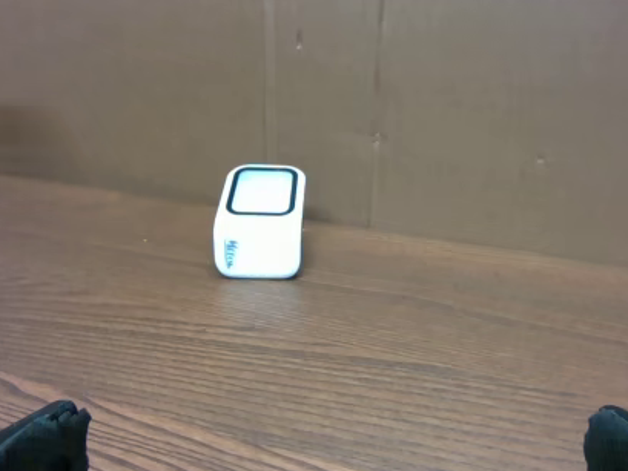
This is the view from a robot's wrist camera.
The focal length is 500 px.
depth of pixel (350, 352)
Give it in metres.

0.414 metres

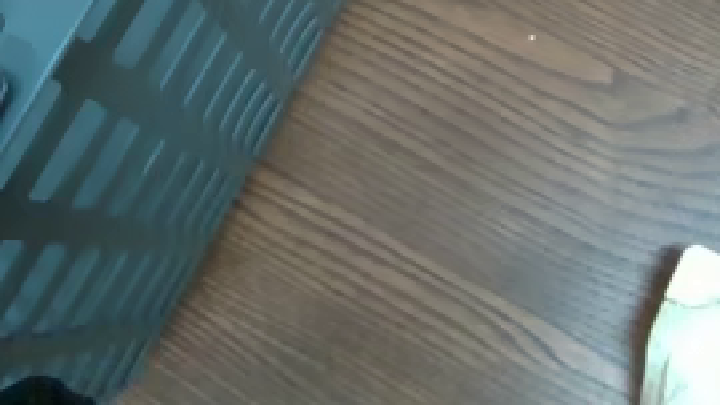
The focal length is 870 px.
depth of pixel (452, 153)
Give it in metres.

0.412 metres

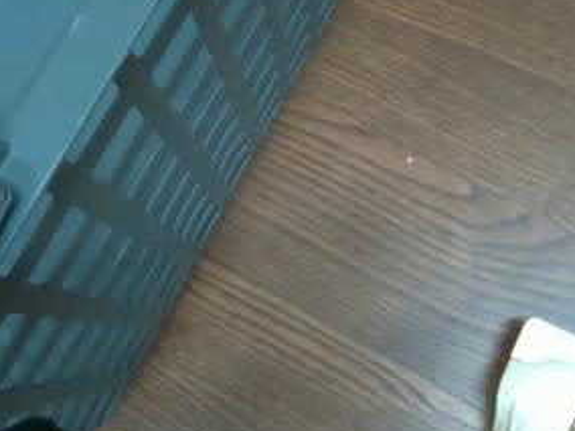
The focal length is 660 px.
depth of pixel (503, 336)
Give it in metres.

0.387 metres

